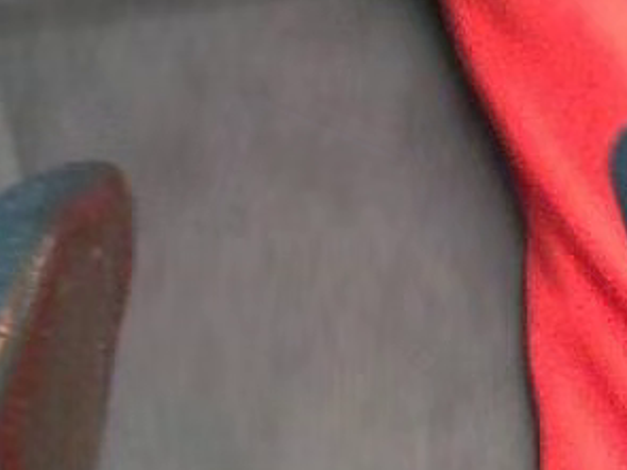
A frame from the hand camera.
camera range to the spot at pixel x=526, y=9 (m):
0.44
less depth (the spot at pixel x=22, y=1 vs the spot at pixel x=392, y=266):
spot at pixel x=392, y=266
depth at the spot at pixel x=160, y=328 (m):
0.40
